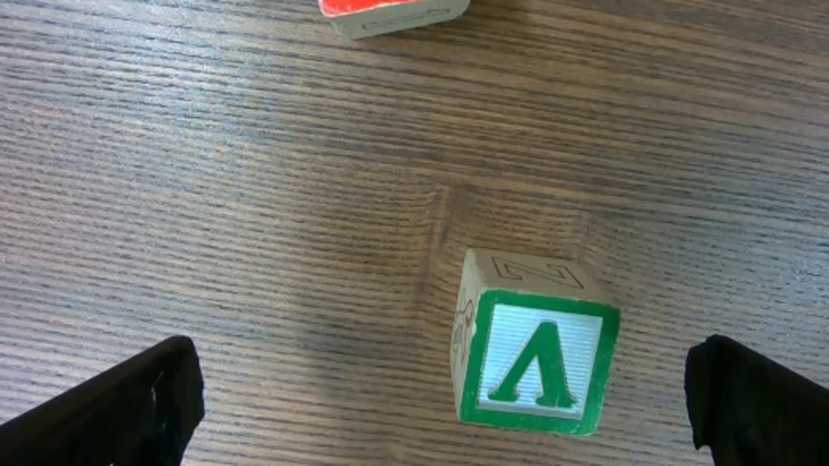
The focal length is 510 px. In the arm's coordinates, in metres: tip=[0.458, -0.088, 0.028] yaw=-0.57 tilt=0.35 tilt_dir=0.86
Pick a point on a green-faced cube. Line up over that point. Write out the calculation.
Green-faced cube: at (537, 315)
Going straight down, the gripper lands at: (442, 301)
Gap right in the image ≈ 0.018 m
Gap up in the image ≈ 0.008 m, ignoring height (the point only appears below the landing spot because of the viewpoint)
Image right, in the arm's axes = (cos(yaw), sin(yaw)) = (cos(-0.57), sin(-0.57)) = (0.842, -0.540)
Image up, in the arm's axes = (-sin(yaw), cos(yaw)) = (0.540, 0.842)
Move = gap right × image right + gap up × image up = 0.018 × (0.842, -0.540) + 0.008 × (0.540, 0.842) = (0.019, -0.003) m
New position = tip + move = (0.458, -0.088) + (0.019, -0.003) = (0.477, -0.091) m
Distance to move = √(0.019² + (-0.003)²) = 0.019 m
Already lined up (within 0.02 m)? 0.019 < 0.02, so yes
